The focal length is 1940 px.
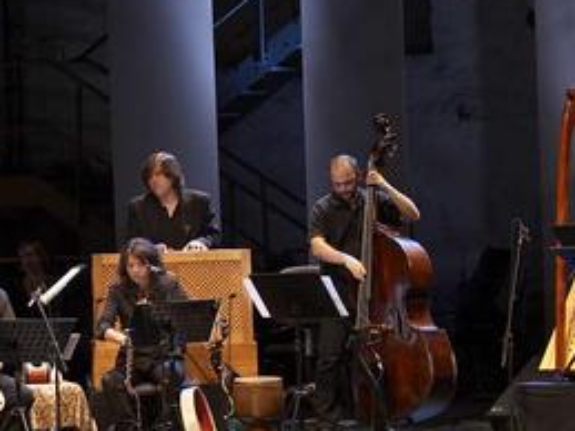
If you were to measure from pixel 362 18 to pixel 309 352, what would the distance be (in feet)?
9.91

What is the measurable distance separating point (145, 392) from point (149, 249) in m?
0.81

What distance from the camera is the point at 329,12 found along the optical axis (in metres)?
13.8

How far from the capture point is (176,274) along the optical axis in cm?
1152

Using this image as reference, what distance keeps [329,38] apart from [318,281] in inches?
148

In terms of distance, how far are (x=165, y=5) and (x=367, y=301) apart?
3.80 m

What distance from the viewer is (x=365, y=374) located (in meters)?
11.0

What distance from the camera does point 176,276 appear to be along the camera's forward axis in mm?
11445

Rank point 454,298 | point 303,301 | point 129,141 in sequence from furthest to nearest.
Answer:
point 454,298, point 129,141, point 303,301

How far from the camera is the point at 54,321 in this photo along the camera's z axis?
9.77 metres

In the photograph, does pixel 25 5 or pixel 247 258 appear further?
pixel 25 5

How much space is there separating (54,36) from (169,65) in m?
5.76

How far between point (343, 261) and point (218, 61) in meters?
8.02

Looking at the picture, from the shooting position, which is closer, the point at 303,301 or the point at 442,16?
the point at 303,301

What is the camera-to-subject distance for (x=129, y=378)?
10.7 m

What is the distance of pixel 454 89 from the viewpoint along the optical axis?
19.0 m

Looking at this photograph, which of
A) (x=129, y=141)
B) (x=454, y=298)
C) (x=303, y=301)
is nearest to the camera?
(x=303, y=301)

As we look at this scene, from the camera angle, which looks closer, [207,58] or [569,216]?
[569,216]

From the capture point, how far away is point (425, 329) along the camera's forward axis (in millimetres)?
10837

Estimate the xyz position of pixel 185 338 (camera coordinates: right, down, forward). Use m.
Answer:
(-0.55, 0.66, 10.39)

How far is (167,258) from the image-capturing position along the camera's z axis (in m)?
11.5

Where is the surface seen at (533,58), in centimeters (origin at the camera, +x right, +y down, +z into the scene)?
(237, -151, 1885)

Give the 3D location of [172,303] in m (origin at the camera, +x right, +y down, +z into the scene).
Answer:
(-0.61, 0.47, 10.30)
